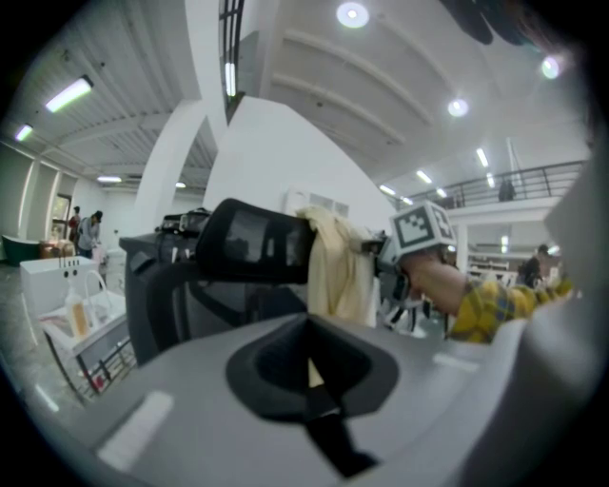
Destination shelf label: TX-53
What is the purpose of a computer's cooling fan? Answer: A cooling fan moves air through the computer to prevent its components from overheating.
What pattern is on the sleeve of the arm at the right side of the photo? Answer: The sleeve has a plaid pattern.
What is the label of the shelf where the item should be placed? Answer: TX-53
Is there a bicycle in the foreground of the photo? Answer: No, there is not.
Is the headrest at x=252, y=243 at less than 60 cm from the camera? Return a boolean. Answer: True
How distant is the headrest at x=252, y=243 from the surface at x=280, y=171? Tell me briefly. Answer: Approximately 207.4 cm.
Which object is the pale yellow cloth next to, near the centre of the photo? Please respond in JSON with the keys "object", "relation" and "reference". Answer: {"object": "pale yellow cloth", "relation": "next to", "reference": "black headrest"}
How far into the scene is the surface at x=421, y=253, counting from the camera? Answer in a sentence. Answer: It's 17.2 cm away.
